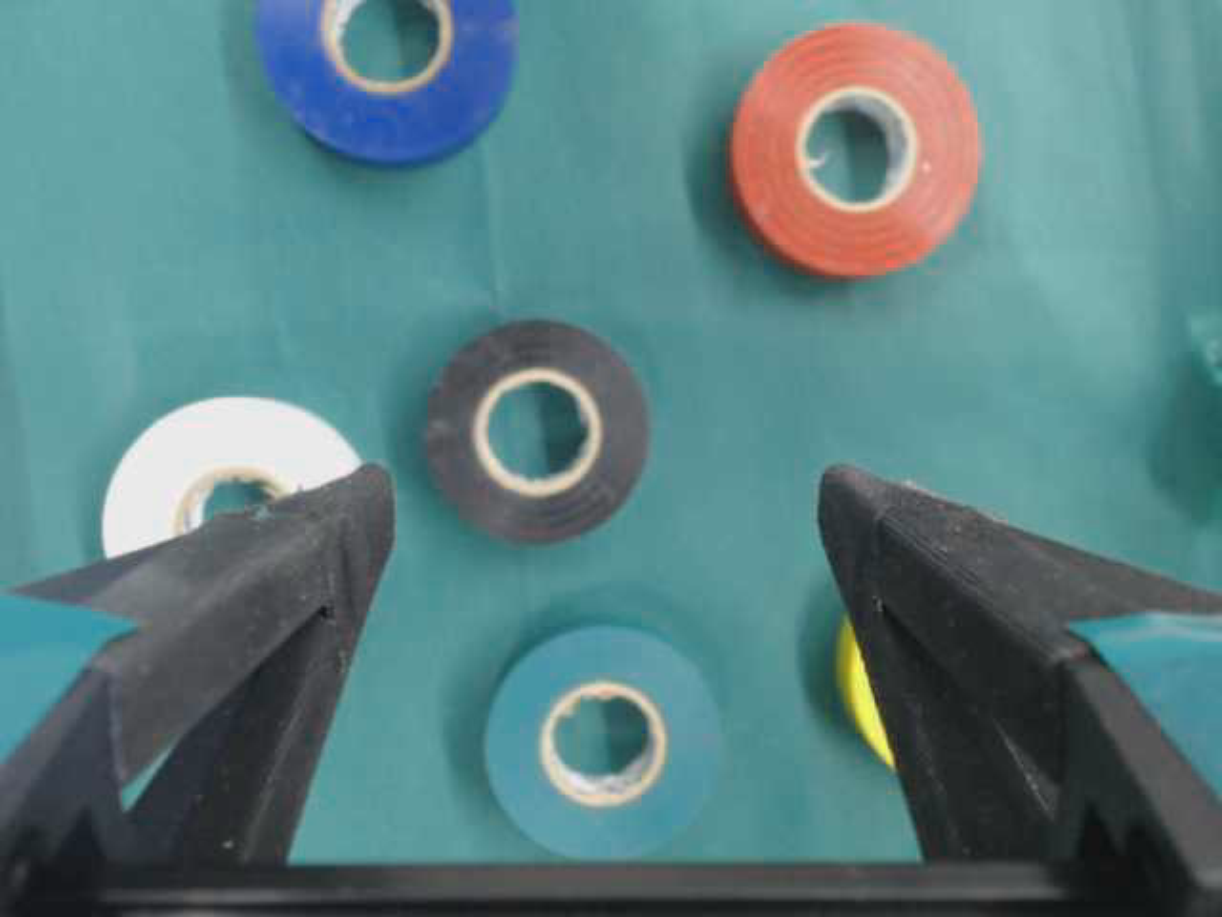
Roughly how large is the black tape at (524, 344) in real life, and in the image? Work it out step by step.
Actual size ≈ 6.7 cm
Edge pixels: (426, 431), (648, 431)
Size in the image = 648 − 426 = 222 px
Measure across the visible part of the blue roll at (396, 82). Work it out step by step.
Actual size ≈ 7.0 cm
Edge pixels: (272, 82), (510, 82)
Size in the image = 510 − 272 = 238 px
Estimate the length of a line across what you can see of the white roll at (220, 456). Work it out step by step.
Actual size ≈ 6.7 cm
Edge pixels: (106, 497), (322, 421)
Size in the image = √((322 − 106)² + (497 − 421)²) = 229 px
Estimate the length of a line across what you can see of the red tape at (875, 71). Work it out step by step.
Actual size ≈ 7.6 cm
Edge pixels: (732, 151), (980, 151)
Size in the image = 980 − 732 = 248 px
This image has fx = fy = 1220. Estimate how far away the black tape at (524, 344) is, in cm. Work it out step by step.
Depth = focal length × actual size ÷ size in the image = 1220 × 6.7 ÷ 222 = 36.8 cm
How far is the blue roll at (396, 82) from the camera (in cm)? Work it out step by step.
Depth = focal length × actual size ÷ size in the image = 1220 × 7.0 ÷ 238 = 35.9 cm
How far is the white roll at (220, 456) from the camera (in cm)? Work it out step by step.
Depth = focal length × actual size ÷ size in the image = 1220 × 6.7 ÷ 229 = 35.7 cm
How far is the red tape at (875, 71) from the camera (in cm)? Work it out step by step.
Depth = focal length × actual size ÷ size in the image = 1220 × 7.6 ÷ 248 = 37.4 cm
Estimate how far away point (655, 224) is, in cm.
38.3
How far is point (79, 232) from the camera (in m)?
0.37
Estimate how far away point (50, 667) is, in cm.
9.5
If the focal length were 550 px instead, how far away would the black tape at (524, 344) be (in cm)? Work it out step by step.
Depth = focal length × actual size ÷ size in the image = 550 × 6.7 ÷ 222 = 16.6 cm
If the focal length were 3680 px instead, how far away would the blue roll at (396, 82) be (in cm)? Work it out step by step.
Depth = focal length × actual size ÷ size in the image = 3680 × 7.0 ÷ 238 = 108.2 cm
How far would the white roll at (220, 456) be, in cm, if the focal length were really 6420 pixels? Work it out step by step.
Depth = focal length × actual size ÷ size in the image = 6420 × 6.7 ÷ 229 = 187.8 cm
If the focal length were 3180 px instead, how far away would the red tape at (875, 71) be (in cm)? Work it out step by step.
Depth = focal length × actual size ÷ size in the image = 3180 × 7.6 ÷ 248 = 97.5 cm
